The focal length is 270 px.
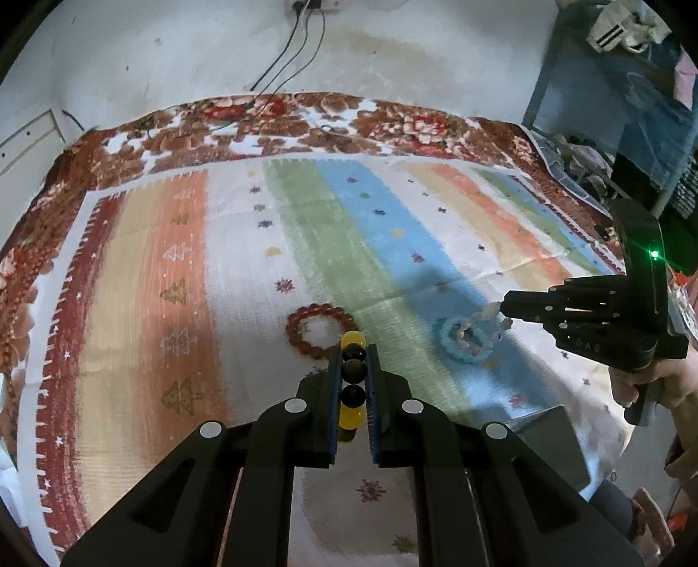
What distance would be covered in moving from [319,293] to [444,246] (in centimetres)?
22.7

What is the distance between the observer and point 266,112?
719 millimetres

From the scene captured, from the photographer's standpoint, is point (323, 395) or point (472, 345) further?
point (472, 345)

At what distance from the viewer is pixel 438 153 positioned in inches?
30.90

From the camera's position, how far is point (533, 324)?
33.7cm

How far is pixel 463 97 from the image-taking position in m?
0.94

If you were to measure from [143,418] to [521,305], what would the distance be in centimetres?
35.4

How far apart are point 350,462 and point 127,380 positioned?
0.753 ft

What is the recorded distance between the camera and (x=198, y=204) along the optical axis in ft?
1.30

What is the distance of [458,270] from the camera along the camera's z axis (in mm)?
387

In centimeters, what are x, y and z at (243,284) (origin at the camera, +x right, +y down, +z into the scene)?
(-12.4, 0.0, 30.4)

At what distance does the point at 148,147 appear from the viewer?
1.670 ft

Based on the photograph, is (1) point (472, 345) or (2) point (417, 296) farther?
(2) point (417, 296)

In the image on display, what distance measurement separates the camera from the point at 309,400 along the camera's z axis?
3.16 inches

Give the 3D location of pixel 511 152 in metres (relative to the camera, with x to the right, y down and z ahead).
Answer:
(0.718, -0.586, 0.954)

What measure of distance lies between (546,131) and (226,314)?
180.5 centimetres

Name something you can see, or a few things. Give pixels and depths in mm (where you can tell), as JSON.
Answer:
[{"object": "striped cloth", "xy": [241, 243], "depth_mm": 350}, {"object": "red bracelet", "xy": [319, 330]}, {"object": "light blue bracelet", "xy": [463, 356]}, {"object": "pale pink bracelet", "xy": [477, 323]}]

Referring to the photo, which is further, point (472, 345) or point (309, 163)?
point (309, 163)
